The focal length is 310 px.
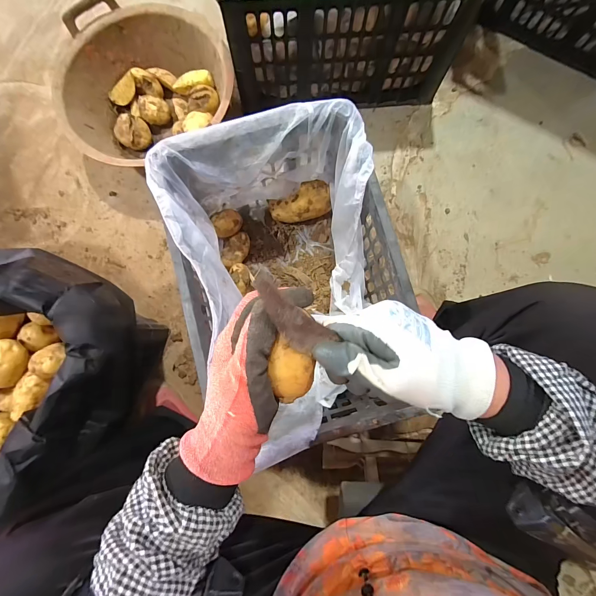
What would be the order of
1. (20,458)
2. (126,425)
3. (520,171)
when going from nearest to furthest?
1. (20,458)
2. (126,425)
3. (520,171)

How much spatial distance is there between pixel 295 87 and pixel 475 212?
532 millimetres

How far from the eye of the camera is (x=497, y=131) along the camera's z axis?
0.769 meters

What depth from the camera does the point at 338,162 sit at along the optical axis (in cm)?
53.3

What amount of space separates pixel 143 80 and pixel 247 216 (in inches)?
16.18

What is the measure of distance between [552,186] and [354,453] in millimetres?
795

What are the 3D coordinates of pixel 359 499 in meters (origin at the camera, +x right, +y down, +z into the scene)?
(0.098, 0.322, 0.490)

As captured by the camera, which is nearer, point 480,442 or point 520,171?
point 480,442

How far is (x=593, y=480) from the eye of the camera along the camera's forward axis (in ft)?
0.700

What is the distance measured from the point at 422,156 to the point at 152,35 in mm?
705

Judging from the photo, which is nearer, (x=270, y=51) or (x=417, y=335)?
(x=417, y=335)

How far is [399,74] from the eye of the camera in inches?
27.80

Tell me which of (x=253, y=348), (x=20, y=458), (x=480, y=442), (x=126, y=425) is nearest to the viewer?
(x=253, y=348)

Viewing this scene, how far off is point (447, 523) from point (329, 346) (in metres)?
0.303

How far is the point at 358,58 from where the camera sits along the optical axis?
65.8 centimetres

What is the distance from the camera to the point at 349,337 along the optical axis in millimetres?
227

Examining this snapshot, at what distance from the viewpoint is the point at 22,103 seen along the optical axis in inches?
31.76

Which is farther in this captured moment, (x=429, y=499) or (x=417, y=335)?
(x=429, y=499)

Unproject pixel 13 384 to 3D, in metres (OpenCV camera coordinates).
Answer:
(-0.527, 0.160, 0.567)

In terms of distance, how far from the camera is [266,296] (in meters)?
0.195

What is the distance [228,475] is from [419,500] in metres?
0.278

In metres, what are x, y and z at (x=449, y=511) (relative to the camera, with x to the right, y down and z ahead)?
(0.175, 0.248, 0.354)

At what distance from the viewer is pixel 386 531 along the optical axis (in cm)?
34.0
